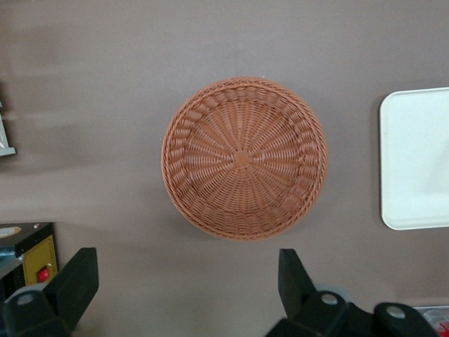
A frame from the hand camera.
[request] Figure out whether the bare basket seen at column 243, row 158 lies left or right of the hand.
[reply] Looks like right.
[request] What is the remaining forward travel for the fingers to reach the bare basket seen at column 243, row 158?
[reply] Roughly 0.42 metres.
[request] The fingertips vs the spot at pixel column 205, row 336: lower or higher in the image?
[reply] In the image, the fingertips appear higher than the spot at pixel column 205, row 336.
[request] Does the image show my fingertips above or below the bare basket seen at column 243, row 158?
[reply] The fingertips appear below the bare basket seen at column 243, row 158 in the image.
